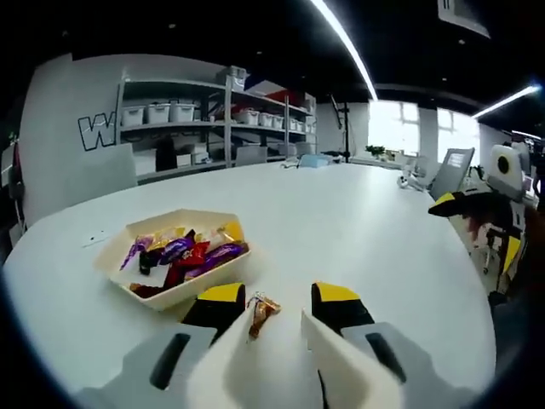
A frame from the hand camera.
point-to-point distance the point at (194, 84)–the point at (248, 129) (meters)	1.4
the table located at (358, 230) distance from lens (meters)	0.3
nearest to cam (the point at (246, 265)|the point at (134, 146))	point at (246, 265)
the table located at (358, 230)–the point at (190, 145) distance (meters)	2.5
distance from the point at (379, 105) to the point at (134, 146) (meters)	6.0
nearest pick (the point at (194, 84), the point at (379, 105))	point at (194, 84)
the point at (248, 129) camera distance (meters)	3.0
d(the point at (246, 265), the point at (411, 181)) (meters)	0.8
